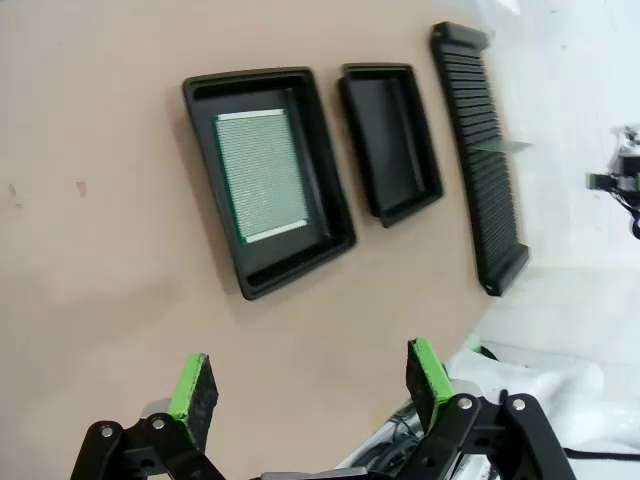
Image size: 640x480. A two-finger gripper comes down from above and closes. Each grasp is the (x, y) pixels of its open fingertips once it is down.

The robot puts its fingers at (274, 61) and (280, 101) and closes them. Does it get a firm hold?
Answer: Yes

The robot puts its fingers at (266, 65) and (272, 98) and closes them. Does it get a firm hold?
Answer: Yes

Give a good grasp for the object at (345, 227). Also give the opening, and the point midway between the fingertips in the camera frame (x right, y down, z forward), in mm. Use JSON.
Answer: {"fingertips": [[193, 199], [234, 186]], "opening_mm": 39, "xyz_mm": [-89, -44, 294]}

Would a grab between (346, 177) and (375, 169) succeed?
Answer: Yes

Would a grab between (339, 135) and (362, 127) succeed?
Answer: Yes

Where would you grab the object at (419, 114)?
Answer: [[393, 191], [400, 230]]

